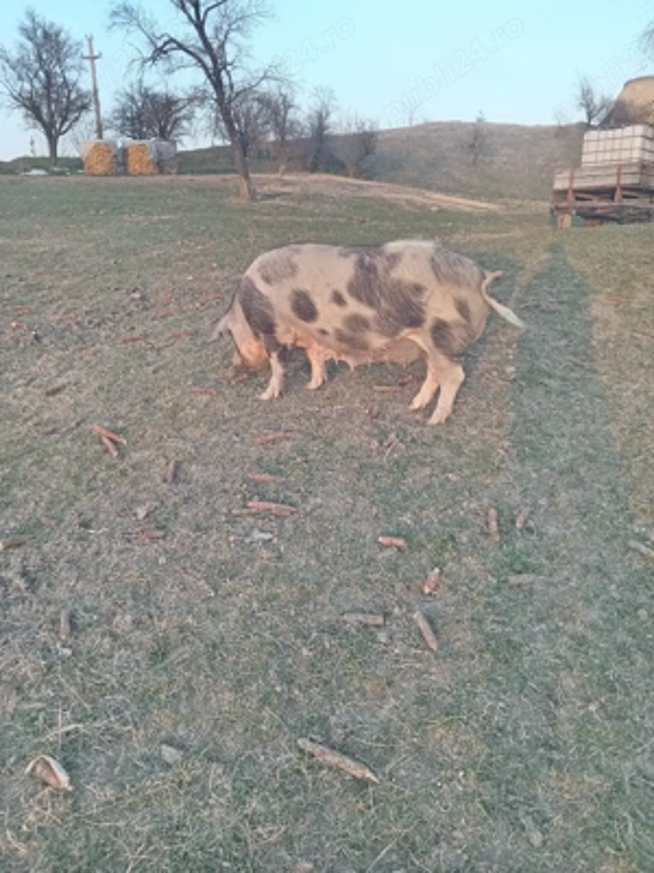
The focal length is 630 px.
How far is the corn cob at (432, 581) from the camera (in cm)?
220.5
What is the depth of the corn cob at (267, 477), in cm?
251.2
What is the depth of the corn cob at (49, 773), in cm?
149.2
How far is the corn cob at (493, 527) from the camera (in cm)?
217.2
